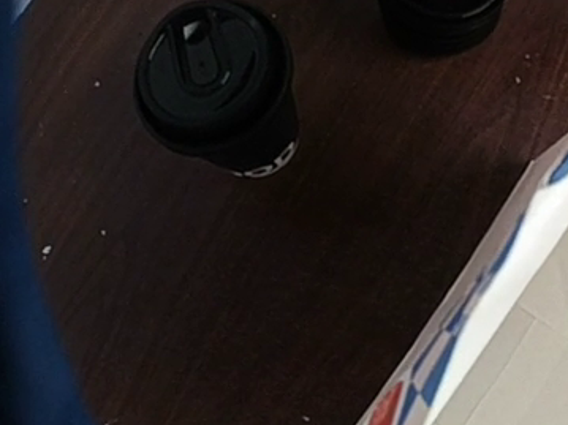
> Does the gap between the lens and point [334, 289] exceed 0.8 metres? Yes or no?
No.
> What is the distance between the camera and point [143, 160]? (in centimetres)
The camera is 39.6 centimetres from point [143, 160].
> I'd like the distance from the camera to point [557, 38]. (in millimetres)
Around 351 millimetres.
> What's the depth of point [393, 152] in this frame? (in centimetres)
The camera is 36.0 centimetres from point [393, 152].
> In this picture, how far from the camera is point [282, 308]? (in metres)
Approximately 0.355 metres.
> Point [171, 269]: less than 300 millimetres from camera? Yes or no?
No.
